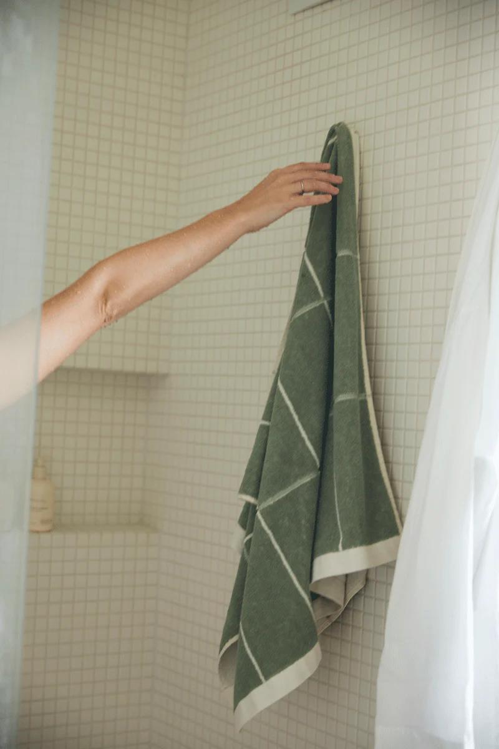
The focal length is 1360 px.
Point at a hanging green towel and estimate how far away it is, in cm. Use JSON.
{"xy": [308, 472], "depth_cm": 237.2}
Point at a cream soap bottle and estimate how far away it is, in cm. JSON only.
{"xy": [41, 499], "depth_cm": 284.5}
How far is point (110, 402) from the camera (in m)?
3.007
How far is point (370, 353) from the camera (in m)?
2.465
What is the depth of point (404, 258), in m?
2.414
